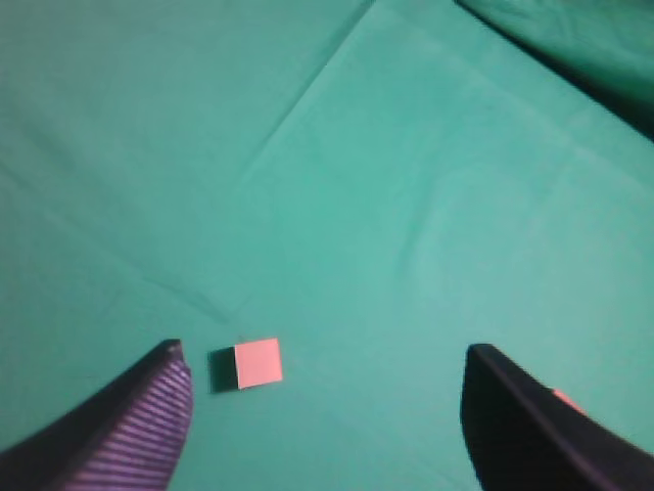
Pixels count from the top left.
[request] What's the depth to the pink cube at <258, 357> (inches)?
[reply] around 13.7 in
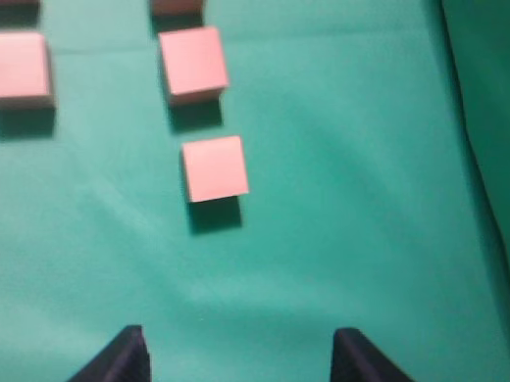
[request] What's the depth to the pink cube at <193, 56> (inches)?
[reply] around 9.9 in
